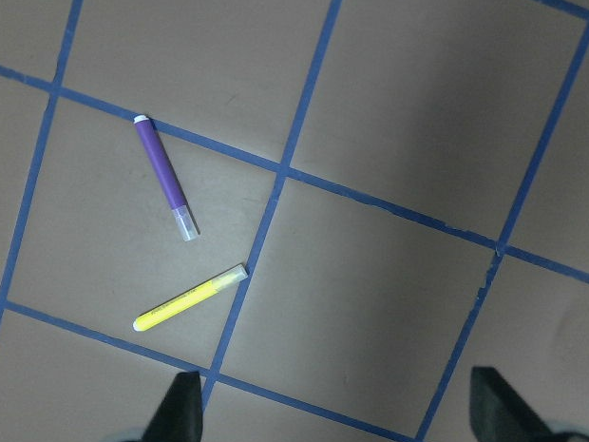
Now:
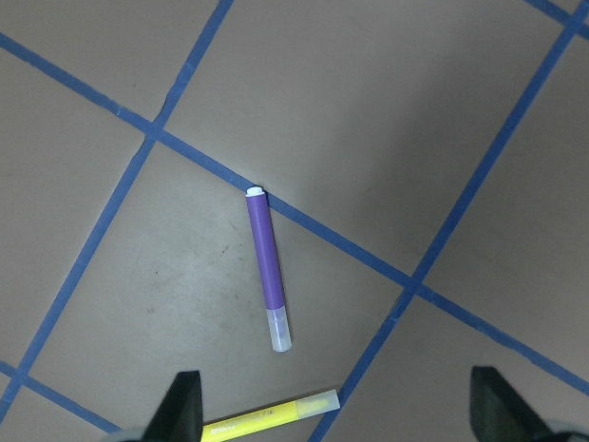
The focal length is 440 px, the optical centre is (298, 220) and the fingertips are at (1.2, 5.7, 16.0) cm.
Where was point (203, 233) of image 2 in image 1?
[111, 160]
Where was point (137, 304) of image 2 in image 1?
[76, 227]
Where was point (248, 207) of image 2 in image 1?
[138, 132]
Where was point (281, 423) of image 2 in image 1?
[205, 298]
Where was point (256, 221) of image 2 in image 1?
[145, 142]
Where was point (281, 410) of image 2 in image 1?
[201, 288]
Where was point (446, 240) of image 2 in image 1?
[301, 129]
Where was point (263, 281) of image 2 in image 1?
[163, 188]
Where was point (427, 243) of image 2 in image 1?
[286, 134]
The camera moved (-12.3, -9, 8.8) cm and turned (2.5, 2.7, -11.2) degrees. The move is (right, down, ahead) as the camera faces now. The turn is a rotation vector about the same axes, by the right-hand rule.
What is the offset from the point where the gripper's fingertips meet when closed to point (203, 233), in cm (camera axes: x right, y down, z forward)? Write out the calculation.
Same point in image 1: (111, 160)
Lens distortion: small
With the camera's turn undone = (111, 160) rotated by (-2.5, -2.7, 11.2) degrees = (101, 141)
Parallax in x = 101 − 203 = -102 px
Pixels from centre = 101 − 298 = -197 px
Depth = (focal length × move right − pixels from centre × move ahead) / parallax = (440 × (-12.3) − (-197) × 8.8) / (-102) = (-5412 − (-1733.6)) / (-102) = -3678.4 / (-102) = 36.1 cm
Right of the camera = (x − centre x) × depth / focal length = (203 − 298) × 36.1 / 440 = -7.8 cm
Down from the camera = (y − centre y) × depth / focal length = (233 − 220) × 36.1 / 440 = 1.1 cm
Offset = (right, down, depth) − fingertips = (-7.8, 1.1, 36.1) − (1.2, 5.7, 16.0) = (-9.0, -4.6, 20.1) cm
Between the fingers? no
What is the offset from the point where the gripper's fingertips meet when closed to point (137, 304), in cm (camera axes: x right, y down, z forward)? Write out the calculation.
Same point in image 1: (76, 227)
Lens distortion: small
With the camera's turn undone = (76, 227) rotated by (-2.5, -2.7, 11.2) degrees = (51, 200)
Parallax in y = 200 − 304 = -104 px
Pixels from centre = 200 − 220 = -20 px
Depth = (focal length × move down − pixels from centre × move ahead) / parallax = (440 × (-9) − (-20) × 8.8) / (-104) = (-3960 − (-176)) / (-104) = -3784 / (-104) = 36.4 cm
Right of the camera = (x − centre x) × depth / focal length = (137 − 298) × 36.4 / 440 = -13.3 cm
Down from the camera = (y − centre y) × depth / focal length = (304 − 220) × 36.4 / 440 = 6.9 cm
Offset = (right, down, depth) − fingertips = (-13.3, 6.9, 36.4) − (1.2, 5.7, 16.0) = (-14.5, 1.2, 20.4) cm
Between the fingers? no
